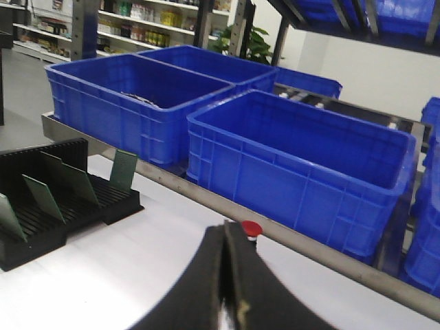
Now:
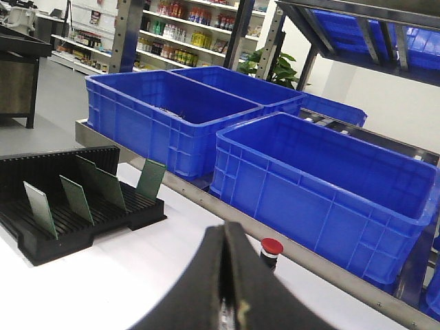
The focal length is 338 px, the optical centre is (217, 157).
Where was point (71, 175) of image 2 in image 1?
[34, 174]
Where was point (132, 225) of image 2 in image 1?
[107, 219]
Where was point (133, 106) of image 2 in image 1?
[98, 94]
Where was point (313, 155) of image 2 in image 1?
[289, 131]
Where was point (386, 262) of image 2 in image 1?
[363, 233]
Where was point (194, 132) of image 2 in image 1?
[165, 117]
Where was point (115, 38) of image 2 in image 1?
[74, 23]
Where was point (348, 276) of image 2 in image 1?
[328, 249]
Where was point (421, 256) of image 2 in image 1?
[398, 223]
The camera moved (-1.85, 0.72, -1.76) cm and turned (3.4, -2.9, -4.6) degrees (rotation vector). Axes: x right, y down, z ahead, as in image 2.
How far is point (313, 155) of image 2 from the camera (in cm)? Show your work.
Same point in image 1: (289, 131)
Lens distortion: small
Corrected for the turn = (289, 131) rotated by (-3.4, 2.9, 4.6) degrees = (308, 157)
Shift in x = 308 - 313 = -5 px, too small to triangulate
Estimated depth: about 93.9 cm
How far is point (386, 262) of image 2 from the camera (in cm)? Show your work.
Same point in image 1: (363, 233)
Lens distortion: small
Corrected for the turn = (363, 233) rotated by (-3.4, 2.9, 4.6) degrees = (379, 269)
Shift in x = 379 - 386 = -7 px, too small to triangulate
Estimated depth: about 58.8 cm
